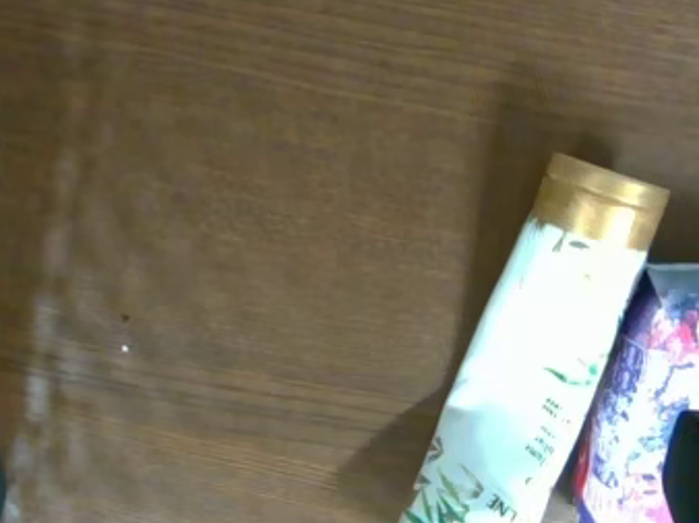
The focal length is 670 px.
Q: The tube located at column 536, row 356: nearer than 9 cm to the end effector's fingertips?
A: no
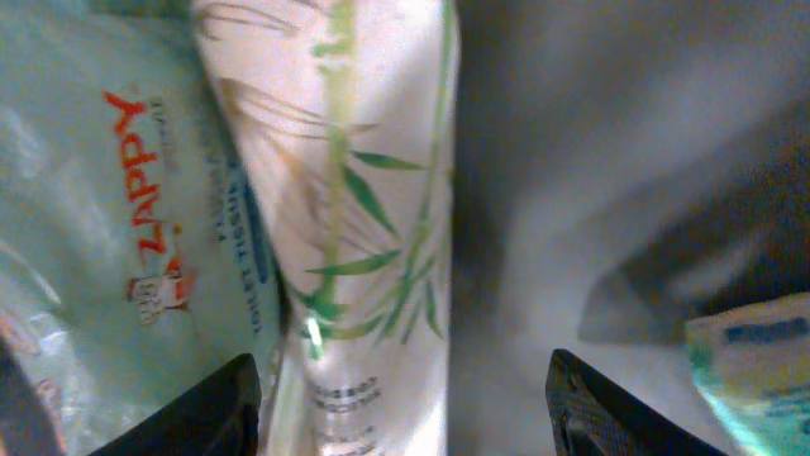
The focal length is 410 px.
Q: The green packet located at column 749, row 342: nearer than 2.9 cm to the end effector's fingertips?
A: no
